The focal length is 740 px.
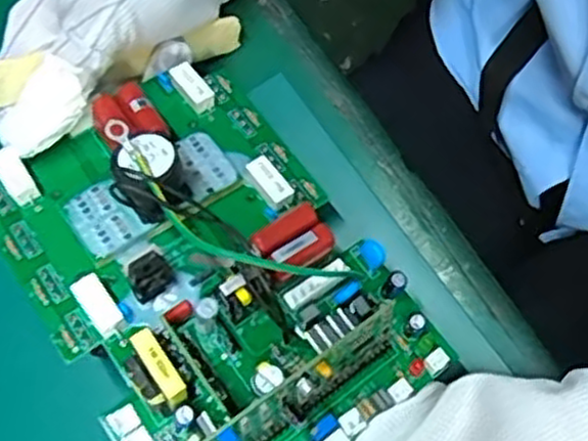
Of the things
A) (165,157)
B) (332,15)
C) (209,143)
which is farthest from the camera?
(332,15)

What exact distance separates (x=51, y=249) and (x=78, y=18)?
0.092m

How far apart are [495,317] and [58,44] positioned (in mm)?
216

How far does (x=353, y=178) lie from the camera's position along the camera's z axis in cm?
34.8

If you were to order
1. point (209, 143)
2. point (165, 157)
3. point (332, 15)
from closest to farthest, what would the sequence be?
point (165, 157)
point (209, 143)
point (332, 15)

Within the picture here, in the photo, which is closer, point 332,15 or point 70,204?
point 70,204

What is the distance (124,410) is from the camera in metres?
0.281

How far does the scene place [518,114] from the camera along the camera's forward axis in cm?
42.1

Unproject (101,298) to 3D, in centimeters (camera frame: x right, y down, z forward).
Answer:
(-6.9, 2.7, 29.1)

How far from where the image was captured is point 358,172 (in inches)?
13.72

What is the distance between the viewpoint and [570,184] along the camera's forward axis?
1.311 feet

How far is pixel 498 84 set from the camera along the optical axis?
1.393 feet

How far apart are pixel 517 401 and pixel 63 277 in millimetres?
177

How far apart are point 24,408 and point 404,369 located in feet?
0.515

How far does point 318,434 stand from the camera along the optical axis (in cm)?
27.3

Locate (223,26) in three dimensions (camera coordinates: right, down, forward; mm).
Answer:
(-34, -95, 366)

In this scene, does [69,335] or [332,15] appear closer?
[69,335]

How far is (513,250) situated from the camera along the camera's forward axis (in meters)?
0.497

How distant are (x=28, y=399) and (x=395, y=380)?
15.2 centimetres

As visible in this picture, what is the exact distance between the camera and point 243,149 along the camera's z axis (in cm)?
33.0

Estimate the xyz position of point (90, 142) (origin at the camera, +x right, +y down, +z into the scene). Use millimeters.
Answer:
(-86, -35, 337)

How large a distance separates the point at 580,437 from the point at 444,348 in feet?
0.191
